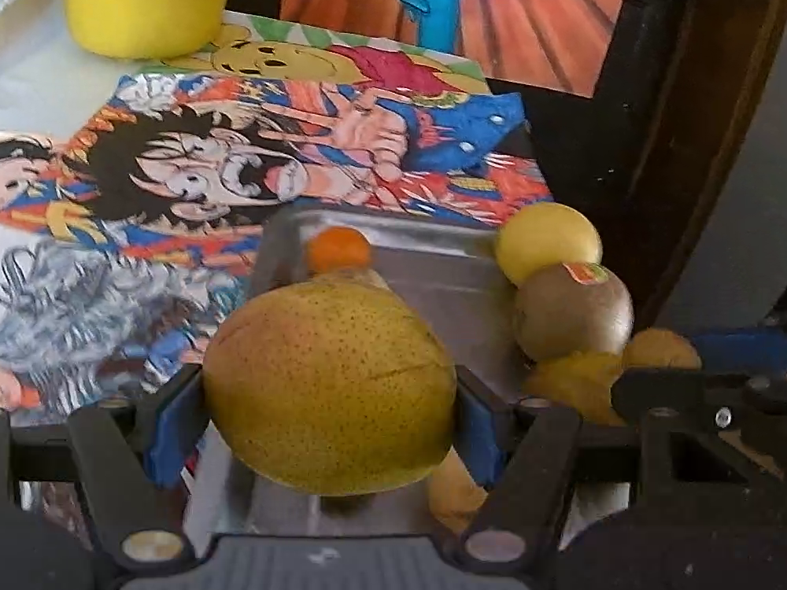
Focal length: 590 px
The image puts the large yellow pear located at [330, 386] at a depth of 0.112m.
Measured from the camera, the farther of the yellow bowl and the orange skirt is the orange skirt.
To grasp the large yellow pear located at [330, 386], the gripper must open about 0.055m.
